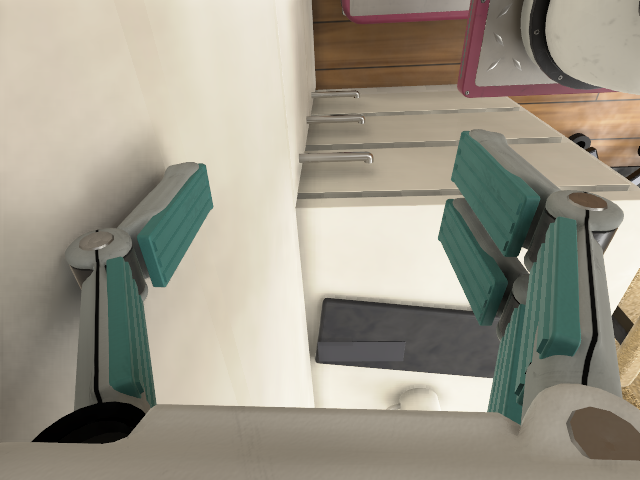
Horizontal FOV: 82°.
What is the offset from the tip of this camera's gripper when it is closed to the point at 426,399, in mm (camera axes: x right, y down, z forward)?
(228, 358, 673)

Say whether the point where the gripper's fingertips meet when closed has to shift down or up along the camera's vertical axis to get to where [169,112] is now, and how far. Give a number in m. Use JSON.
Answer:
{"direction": "up", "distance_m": 0.037}

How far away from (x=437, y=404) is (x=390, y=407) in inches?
4.02

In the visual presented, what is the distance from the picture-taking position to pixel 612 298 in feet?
2.16

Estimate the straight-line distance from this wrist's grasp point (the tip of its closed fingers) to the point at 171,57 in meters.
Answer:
0.09

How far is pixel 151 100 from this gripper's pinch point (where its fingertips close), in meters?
0.07

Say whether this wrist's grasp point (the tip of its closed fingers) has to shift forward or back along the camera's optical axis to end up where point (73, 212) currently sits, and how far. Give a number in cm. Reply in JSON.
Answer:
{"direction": "back", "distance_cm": 3.7}

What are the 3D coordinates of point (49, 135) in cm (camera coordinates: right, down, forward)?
(-6.2, -2.4, 8.6)

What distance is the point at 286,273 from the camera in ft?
1.51

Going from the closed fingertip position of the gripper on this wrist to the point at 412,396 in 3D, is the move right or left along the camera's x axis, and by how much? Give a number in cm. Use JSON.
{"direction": "right", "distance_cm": 20.0}

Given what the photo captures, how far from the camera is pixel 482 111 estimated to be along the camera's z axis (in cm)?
92.6

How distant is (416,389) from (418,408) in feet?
0.15

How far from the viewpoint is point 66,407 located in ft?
0.29

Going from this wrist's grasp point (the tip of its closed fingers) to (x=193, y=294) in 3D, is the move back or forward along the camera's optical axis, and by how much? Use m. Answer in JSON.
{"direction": "forward", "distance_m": 0.038}

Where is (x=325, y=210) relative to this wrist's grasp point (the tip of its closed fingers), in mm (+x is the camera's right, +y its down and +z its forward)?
(6, -32, 443)

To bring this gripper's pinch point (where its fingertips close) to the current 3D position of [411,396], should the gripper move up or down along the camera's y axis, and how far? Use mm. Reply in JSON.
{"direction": "down", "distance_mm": 357}

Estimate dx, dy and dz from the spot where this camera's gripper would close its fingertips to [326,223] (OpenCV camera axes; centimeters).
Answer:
(0.7, -1.3, 45.6)

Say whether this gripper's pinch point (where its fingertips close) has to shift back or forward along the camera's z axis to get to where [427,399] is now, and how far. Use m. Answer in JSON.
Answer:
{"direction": "forward", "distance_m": 0.674}

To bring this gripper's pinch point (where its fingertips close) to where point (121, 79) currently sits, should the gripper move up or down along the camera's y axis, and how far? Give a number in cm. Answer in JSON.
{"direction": "up", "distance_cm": 3.6}
